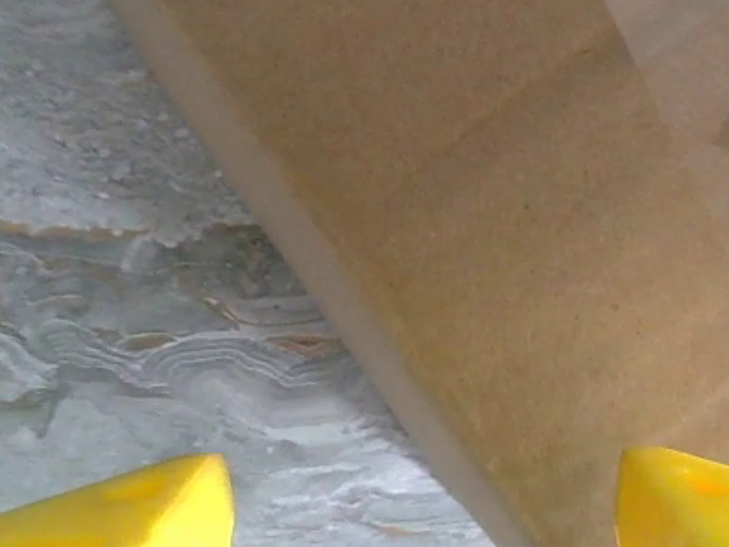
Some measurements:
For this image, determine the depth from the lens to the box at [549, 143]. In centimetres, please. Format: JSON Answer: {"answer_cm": 8.9}
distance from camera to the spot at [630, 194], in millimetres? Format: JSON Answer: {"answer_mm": 92}
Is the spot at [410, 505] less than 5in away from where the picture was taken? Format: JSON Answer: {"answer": false}
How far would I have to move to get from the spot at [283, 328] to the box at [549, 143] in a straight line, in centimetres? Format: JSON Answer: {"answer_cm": 17.8}
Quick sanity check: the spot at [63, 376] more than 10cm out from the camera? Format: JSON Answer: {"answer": true}
